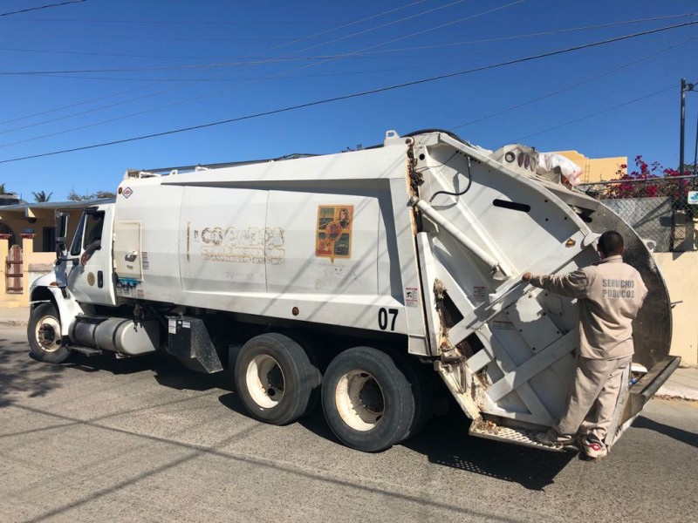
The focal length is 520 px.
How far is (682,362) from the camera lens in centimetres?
841

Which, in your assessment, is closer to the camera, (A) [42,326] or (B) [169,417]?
(B) [169,417]

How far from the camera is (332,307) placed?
5266 millimetres

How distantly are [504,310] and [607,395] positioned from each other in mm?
999

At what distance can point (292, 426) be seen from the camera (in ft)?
19.0

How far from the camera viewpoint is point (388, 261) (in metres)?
4.90

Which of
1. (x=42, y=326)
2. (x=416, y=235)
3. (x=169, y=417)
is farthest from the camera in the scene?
(x=42, y=326)

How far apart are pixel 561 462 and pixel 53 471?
4.55 m

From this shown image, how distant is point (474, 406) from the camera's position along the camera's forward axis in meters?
4.54

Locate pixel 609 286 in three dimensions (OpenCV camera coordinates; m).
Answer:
(1.97, 0.19, 3.91)

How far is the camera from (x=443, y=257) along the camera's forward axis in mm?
4719

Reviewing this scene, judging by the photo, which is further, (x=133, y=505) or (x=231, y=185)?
(x=231, y=185)

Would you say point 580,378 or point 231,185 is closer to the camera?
point 580,378

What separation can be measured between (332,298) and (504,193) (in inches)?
77.5

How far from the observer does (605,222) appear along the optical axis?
15.5ft

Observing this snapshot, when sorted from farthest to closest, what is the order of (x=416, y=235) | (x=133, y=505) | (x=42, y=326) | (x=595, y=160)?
(x=595, y=160) > (x=42, y=326) > (x=416, y=235) > (x=133, y=505)

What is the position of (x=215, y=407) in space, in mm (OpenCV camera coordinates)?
(-1670, 1823, 6445)

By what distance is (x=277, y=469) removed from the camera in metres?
4.61

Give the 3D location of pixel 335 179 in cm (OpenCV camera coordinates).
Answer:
(-14, -82, 516)

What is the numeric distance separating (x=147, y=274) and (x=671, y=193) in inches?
335

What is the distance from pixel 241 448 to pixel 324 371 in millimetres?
1194

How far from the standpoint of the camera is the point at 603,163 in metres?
21.6

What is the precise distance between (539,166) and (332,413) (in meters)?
3.14
